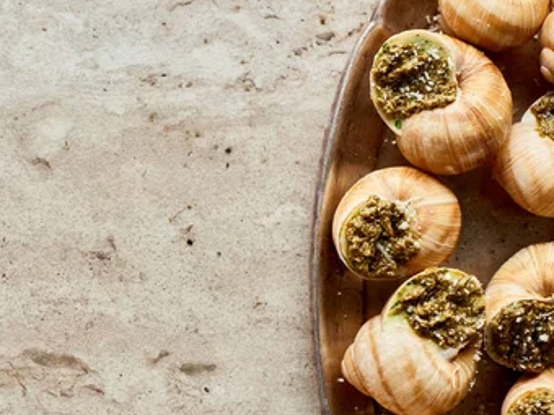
What gripper opening do I need for the snail shell @ (421, 345)?
41 millimetres
Would a 50 millimetres slot accommodate the green herb butter filling @ (442, 306) widthwise?
yes
The snail shell @ (421, 345) — depth?
404 millimetres
For this image, determine the depth of the green herb butter filling @ (442, 306).
405 millimetres
